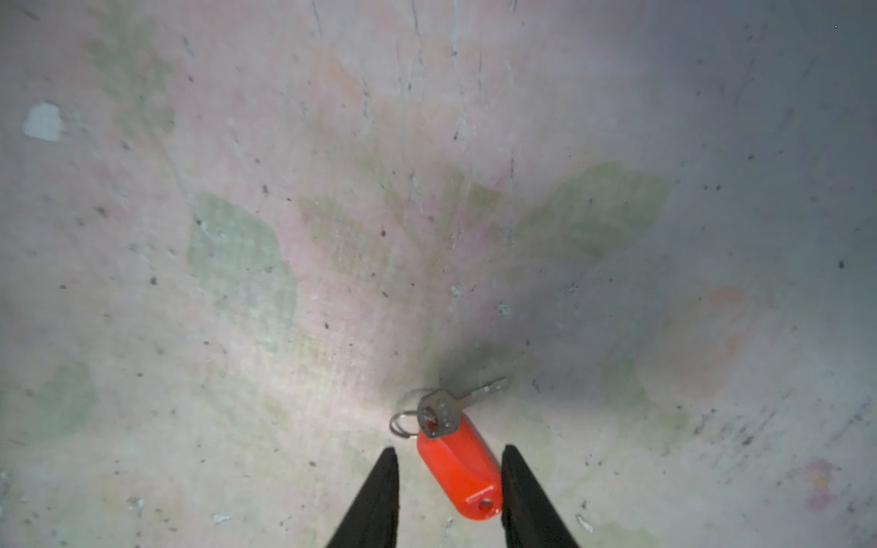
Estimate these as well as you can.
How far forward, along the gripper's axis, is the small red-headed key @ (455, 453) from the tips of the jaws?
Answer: 11 millimeters.
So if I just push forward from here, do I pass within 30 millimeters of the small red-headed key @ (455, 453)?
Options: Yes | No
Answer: Yes
